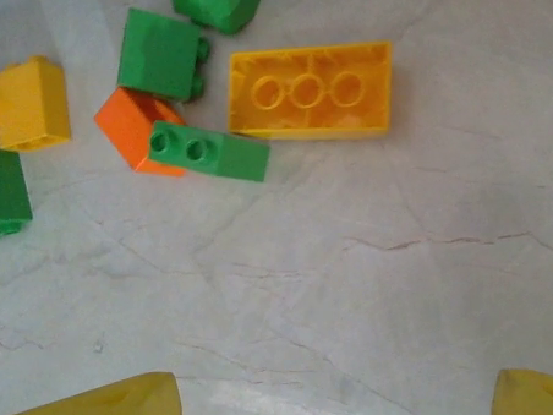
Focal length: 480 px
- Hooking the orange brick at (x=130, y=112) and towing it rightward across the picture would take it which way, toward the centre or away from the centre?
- toward the centre
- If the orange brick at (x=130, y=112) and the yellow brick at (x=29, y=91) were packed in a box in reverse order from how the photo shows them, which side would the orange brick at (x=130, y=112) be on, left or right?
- left
